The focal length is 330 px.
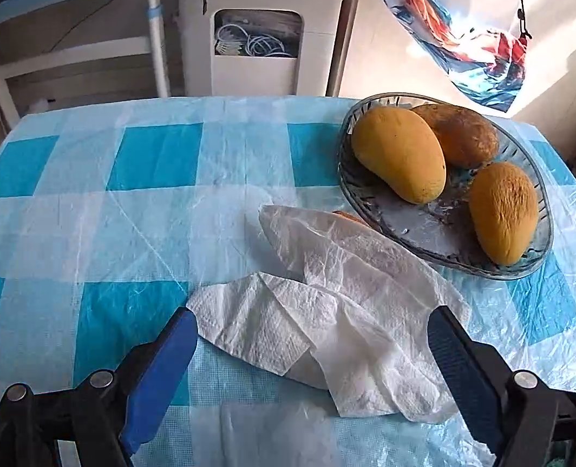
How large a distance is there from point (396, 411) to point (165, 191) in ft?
0.503

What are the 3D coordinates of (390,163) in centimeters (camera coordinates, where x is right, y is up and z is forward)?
(5.2, 3.5, 16.0)

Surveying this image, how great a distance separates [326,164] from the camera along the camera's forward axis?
19.1cm

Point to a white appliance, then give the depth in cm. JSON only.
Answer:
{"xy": [258, 17], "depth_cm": 60.5}

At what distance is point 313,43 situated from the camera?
64.4 cm

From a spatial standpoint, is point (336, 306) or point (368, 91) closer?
point (336, 306)

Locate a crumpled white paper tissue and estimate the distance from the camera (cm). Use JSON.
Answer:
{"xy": [340, 319], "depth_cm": 12.7}

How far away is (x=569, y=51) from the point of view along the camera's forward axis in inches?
22.40

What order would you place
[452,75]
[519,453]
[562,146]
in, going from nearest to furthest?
1. [519,453]
2. [452,75]
3. [562,146]

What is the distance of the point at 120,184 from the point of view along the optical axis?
0.560ft

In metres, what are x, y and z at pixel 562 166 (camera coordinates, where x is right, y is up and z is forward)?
(0.243, 0.058, 0.219)

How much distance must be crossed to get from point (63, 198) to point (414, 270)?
0.190 meters

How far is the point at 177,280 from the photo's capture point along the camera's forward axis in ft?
0.468

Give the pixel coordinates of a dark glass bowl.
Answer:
(410, 225)

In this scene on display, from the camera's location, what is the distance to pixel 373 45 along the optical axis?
64.3cm

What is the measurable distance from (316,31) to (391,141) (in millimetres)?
595

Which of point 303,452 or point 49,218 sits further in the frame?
point 49,218

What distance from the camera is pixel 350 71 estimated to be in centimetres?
70.6

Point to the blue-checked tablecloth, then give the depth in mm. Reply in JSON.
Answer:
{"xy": [96, 206], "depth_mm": 161}

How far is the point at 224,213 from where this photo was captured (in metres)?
0.166

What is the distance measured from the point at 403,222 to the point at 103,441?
15.9 cm
